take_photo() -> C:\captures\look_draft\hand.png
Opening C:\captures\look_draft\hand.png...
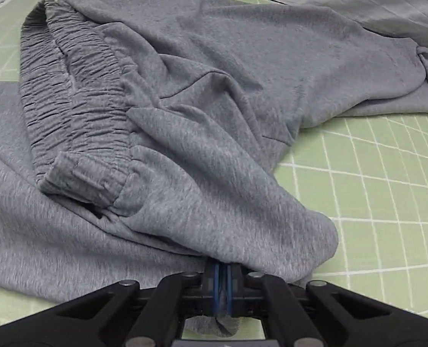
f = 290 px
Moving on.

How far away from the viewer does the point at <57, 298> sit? 140 mm
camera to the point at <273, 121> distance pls 232 mm
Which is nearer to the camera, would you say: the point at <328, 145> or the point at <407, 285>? The point at <407, 285>
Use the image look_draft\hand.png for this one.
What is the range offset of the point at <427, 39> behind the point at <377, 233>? 268 mm
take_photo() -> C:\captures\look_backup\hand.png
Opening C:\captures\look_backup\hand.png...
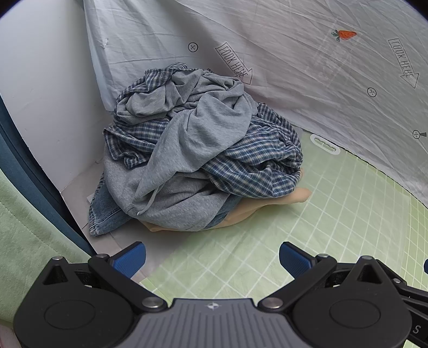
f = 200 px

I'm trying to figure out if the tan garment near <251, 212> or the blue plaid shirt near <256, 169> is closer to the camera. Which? The blue plaid shirt
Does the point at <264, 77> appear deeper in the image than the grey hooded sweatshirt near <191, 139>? Yes
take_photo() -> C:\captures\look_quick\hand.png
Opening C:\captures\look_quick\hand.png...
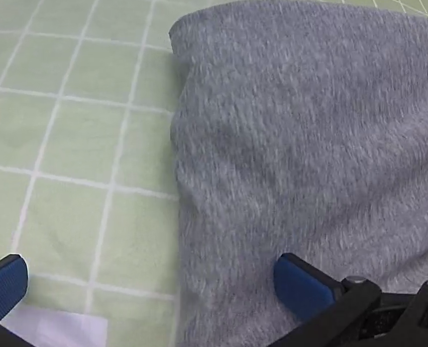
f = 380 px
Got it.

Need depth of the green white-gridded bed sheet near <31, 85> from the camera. 186 mm
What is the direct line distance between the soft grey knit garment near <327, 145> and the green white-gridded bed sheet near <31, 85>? 157 mm
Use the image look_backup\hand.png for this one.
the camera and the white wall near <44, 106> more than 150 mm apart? Yes
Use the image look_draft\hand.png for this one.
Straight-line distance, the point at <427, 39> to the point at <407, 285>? 596 mm
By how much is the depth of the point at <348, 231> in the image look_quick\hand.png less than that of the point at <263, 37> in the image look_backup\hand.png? 263 mm
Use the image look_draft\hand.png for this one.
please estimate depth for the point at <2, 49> 230 mm
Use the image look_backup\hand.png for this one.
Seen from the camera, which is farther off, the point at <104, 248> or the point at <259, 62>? The point at <259, 62>
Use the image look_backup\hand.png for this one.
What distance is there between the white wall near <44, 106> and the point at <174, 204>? 325 mm
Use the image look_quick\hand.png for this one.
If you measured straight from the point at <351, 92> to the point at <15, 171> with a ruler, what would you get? 165 mm
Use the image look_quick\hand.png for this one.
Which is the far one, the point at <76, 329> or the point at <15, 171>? The point at <15, 171>
